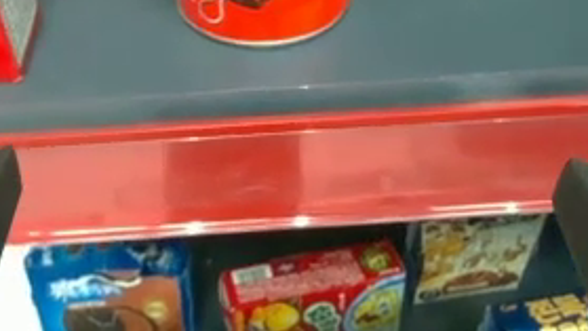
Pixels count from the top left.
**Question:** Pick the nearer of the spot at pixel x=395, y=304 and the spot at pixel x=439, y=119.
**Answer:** The spot at pixel x=439, y=119.

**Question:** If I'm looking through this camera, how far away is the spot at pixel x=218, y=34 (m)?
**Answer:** Roughly 0.244 meters.

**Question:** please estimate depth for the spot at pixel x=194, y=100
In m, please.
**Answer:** Roughly 0.226 meters.

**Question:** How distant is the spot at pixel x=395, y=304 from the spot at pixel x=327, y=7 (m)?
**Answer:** Roughly 0.371 meters.

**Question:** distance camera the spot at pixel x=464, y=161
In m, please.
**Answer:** Roughly 0.236 meters.

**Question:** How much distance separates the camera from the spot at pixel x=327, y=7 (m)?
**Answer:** Roughly 0.244 meters.

